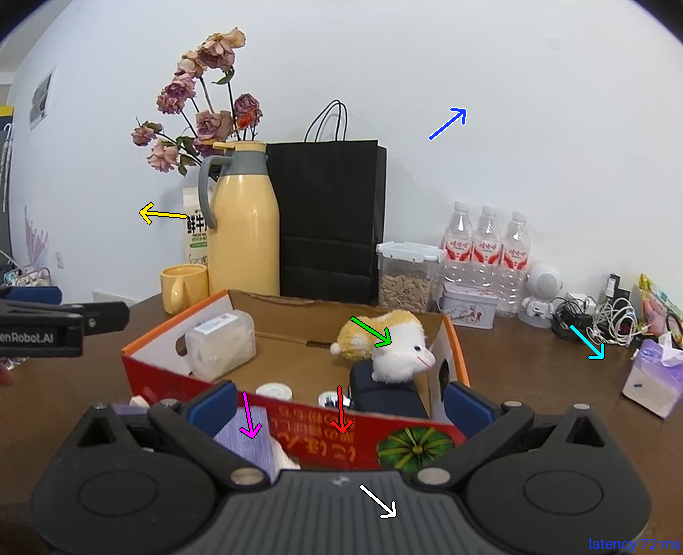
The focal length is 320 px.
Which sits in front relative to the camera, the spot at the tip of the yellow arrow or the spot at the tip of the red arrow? The spot at the tip of the red arrow
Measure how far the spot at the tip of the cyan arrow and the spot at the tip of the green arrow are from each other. 475 mm
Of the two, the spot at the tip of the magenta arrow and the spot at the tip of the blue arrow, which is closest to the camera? The spot at the tip of the magenta arrow
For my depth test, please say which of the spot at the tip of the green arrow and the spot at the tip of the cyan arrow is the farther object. The spot at the tip of the cyan arrow
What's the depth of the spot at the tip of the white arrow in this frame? 46 mm
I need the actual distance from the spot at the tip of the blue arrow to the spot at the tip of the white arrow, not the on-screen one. 722 mm
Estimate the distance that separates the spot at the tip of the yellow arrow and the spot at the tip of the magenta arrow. 996 mm
